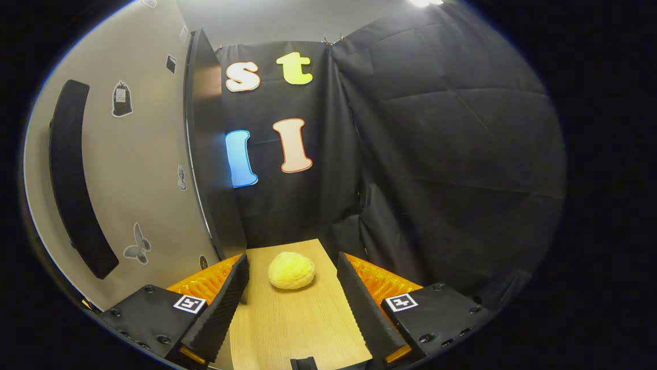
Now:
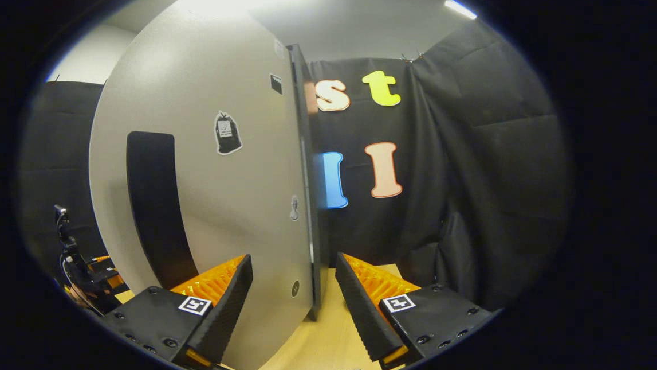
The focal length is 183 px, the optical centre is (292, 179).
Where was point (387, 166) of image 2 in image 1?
[296, 141]
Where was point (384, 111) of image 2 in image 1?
[294, 89]
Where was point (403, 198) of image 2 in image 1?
[315, 172]
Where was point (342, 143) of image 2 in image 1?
[248, 121]
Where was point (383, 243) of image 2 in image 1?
[301, 218]
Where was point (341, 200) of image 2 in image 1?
[250, 177]
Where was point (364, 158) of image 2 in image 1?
[271, 134]
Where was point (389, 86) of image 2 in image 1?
[303, 66]
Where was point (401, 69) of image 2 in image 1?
[319, 50]
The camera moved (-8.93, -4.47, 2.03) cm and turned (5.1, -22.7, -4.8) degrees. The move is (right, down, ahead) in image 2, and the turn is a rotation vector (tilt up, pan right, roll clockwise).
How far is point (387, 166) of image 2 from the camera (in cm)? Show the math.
Same point in image 1: (296, 141)
Lens distortion: too large to triangulate
Estimated depth ≈ 84.2 cm
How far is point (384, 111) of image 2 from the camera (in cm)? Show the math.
Same point in image 1: (294, 89)
Lens distortion: too large to triangulate
Estimated depth ≈ 85.0 cm
